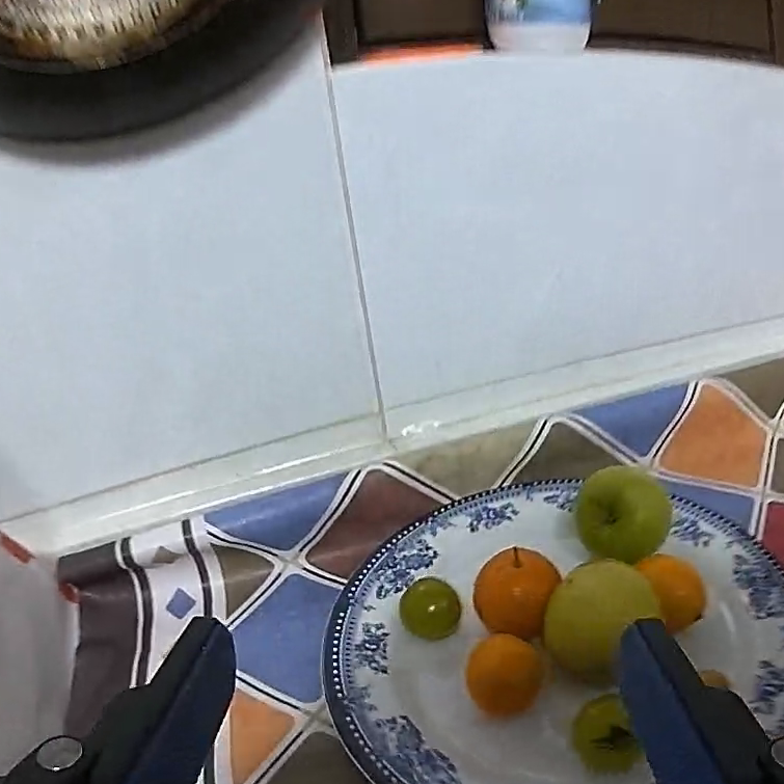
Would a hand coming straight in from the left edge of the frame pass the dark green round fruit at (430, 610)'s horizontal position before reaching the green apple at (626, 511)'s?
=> Yes
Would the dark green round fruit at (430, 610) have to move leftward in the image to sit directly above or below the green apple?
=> No
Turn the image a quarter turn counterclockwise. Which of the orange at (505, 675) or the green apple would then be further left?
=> The green apple
